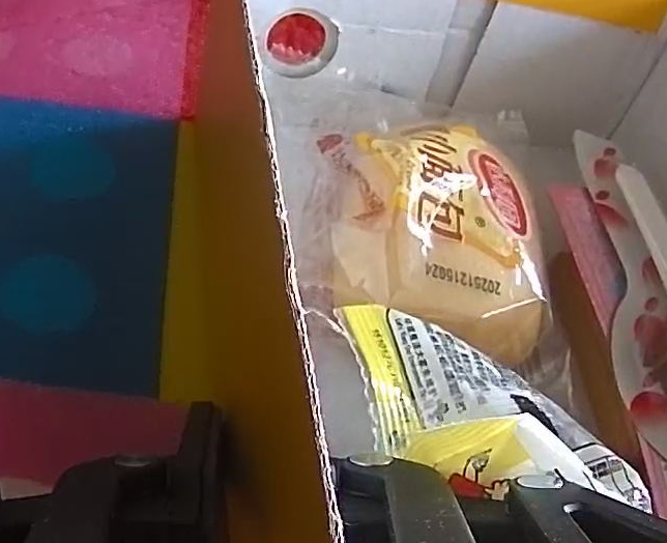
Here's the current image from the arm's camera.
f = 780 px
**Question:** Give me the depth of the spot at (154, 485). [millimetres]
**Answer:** It's roughly 102 millimetres from the lens.

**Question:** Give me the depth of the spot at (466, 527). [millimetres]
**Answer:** It's roughly 84 millimetres from the lens.

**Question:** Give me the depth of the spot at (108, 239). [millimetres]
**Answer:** It's roughly 195 millimetres from the lens.

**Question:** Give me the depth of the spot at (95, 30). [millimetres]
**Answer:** It's roughly 252 millimetres from the lens.

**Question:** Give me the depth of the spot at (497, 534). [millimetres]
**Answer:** It's roughly 90 millimetres from the lens.

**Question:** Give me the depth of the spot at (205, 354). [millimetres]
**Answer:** It's roughly 174 millimetres from the lens.

